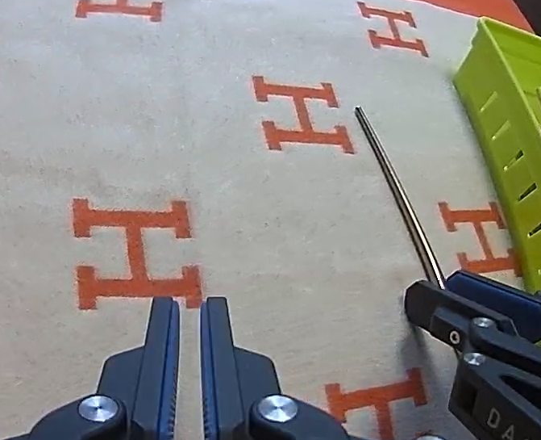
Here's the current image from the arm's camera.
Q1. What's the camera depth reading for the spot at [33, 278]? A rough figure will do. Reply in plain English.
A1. I'd estimate 16 centimeters.

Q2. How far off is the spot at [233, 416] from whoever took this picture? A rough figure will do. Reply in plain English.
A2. 8 centimeters from the camera.

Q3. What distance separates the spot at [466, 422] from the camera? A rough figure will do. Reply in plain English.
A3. The camera is 12 centimeters from the spot at [466, 422].

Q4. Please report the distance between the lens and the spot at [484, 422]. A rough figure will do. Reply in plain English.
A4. About 12 centimeters.

